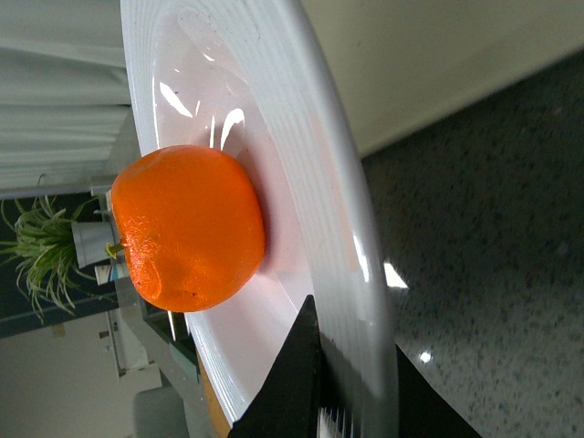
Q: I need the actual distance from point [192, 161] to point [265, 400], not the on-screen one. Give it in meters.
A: About 0.103 m, straight-line.
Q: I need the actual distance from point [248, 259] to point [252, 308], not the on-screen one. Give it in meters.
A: About 0.051 m, straight-line.
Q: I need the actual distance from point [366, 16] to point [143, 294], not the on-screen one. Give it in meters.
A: About 0.161 m, straight-line.
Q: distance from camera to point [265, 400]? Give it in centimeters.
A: Maybe 6.4 cm.
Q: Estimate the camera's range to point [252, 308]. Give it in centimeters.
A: Point [252, 308] sits about 18.9 cm away.
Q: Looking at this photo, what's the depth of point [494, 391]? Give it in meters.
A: It's roughly 0.161 m from the lens.
